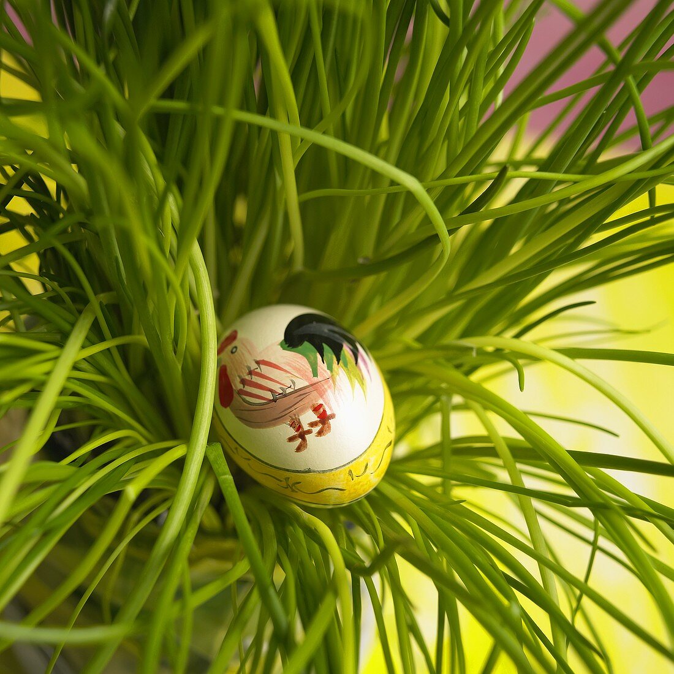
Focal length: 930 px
Input: What's the grasp width for the white eggshell?
Output: 0.043m.
Input: depth from camera for the white eggshell
Output: 0.228m.
